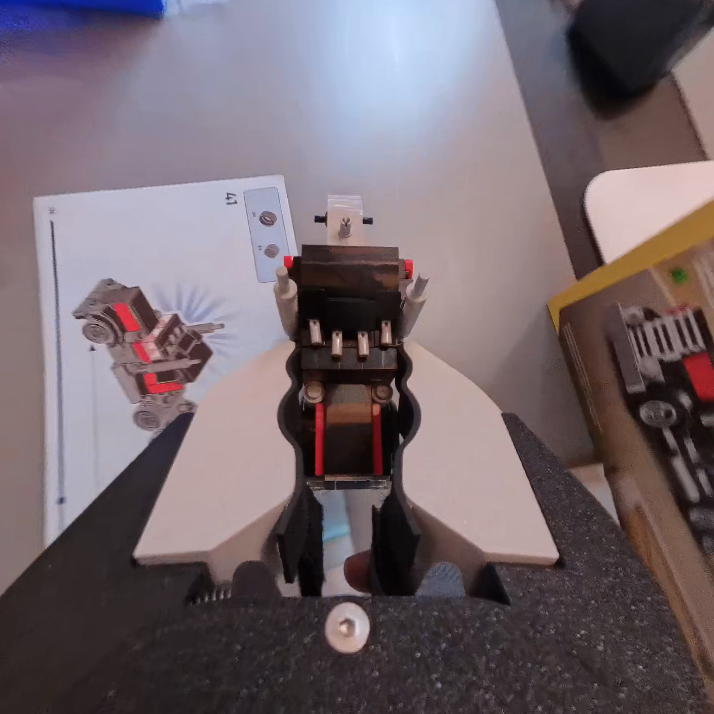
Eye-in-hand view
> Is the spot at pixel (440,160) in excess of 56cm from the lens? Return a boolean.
False
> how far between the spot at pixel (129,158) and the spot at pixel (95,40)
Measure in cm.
The Euclidean distance from the spot at pixel (129,158) to the spot at pixel (95,40) measures 8.1cm.
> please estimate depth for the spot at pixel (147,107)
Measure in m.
The depth of the spot at pixel (147,107) is 0.217m.
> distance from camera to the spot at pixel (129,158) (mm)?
The spot at pixel (129,158) appears at a camera distance of 208mm.
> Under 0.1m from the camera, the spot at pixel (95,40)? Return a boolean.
False
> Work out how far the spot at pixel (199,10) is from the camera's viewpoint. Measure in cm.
The z-distance from the camera to the spot at pixel (199,10) is 23.9cm.
